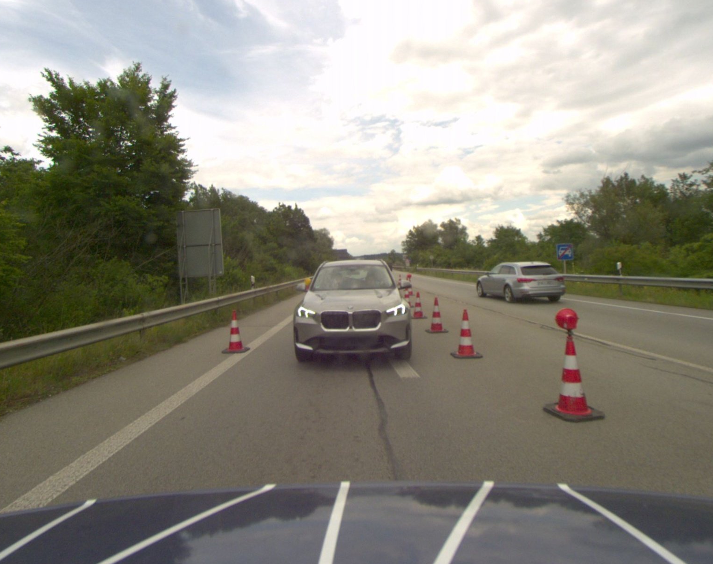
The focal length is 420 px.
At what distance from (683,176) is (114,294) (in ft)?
250

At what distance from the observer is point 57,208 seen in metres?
14.0

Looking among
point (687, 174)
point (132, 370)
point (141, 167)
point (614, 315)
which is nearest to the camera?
point (132, 370)

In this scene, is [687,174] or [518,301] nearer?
[518,301]

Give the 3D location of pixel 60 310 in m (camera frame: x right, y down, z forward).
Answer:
(-6.71, 0.64, 9.43)

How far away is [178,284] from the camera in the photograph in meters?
16.6

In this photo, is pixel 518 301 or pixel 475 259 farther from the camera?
pixel 475 259

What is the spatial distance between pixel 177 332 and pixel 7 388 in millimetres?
3572

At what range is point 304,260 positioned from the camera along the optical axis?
48.8m

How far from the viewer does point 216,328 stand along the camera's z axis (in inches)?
447

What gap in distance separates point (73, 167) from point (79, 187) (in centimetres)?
102

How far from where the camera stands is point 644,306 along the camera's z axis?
13.5 metres

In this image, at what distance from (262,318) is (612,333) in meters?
9.69

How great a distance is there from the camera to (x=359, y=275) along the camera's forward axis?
7943 mm

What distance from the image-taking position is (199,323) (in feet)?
34.5

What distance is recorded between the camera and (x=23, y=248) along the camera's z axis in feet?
28.2

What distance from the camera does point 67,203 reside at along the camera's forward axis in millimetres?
13643

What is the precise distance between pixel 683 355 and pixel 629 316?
5039 millimetres

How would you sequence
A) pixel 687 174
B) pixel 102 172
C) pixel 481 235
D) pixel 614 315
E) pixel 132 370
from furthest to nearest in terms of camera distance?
pixel 481 235, pixel 687 174, pixel 102 172, pixel 614 315, pixel 132 370

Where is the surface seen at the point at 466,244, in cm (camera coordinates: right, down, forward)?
(1859, -651, 7228)

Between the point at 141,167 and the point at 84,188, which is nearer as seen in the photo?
the point at 84,188

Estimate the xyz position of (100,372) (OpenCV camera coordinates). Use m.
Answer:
(-4.09, 1.44, 6.69)

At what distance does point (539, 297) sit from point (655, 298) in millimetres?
6187
